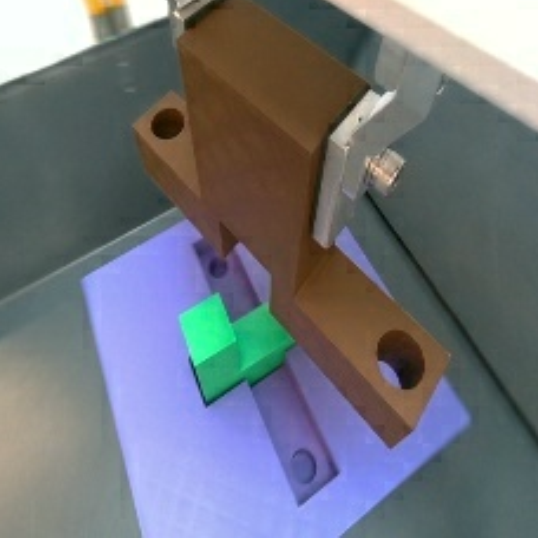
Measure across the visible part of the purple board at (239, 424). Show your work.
Real size ≈ 23.0 cm
Edges: (94, 336), (374, 507)
Size in pixels = sqrt((374 - 94)^2 + (507 - 336)^2) = 328 px
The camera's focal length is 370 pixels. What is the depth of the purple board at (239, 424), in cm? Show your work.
Depth = focal length * real size / size in pixels = 370 * 23.0 / 328 = 25.9 cm
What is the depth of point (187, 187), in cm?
19.5
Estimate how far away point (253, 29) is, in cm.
13.1
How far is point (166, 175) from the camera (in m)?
0.210
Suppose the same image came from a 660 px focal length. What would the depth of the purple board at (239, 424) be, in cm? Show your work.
Depth = focal length * real size / size in pixels = 660 * 23.0 / 328 = 46.3 cm
